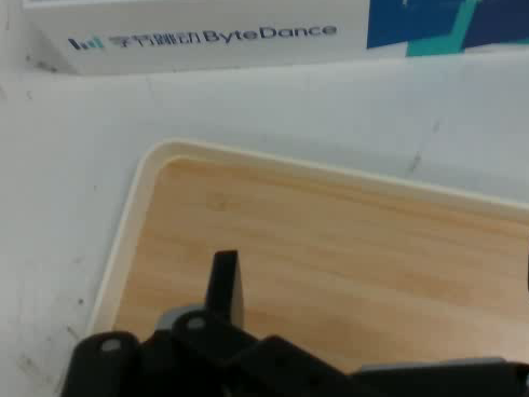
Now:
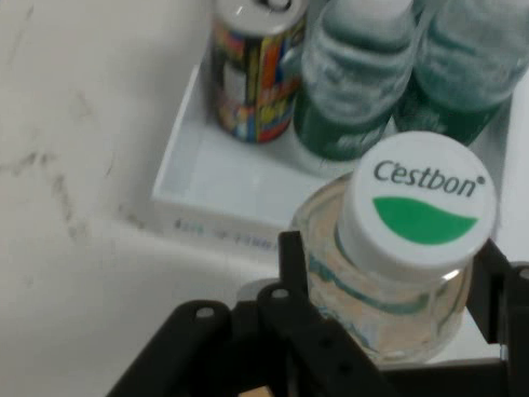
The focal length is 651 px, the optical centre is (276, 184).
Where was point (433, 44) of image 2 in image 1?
out of view
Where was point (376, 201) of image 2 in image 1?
out of view
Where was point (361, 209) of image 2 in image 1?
out of view
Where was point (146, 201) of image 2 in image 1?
[52, 45]
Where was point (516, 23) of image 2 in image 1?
out of view
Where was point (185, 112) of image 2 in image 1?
out of view
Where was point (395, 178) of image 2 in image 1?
out of view
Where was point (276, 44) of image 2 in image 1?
out of view
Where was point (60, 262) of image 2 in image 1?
out of view
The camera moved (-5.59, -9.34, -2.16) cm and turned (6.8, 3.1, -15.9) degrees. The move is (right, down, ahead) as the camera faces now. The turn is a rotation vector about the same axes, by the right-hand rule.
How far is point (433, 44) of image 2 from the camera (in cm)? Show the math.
In image 1: out of view, so can't triangulate
Estimated depth: about 35.0 cm
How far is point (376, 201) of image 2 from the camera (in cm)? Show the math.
In image 1: out of view, so can't triangulate
Estimated depth: about 15.1 cm
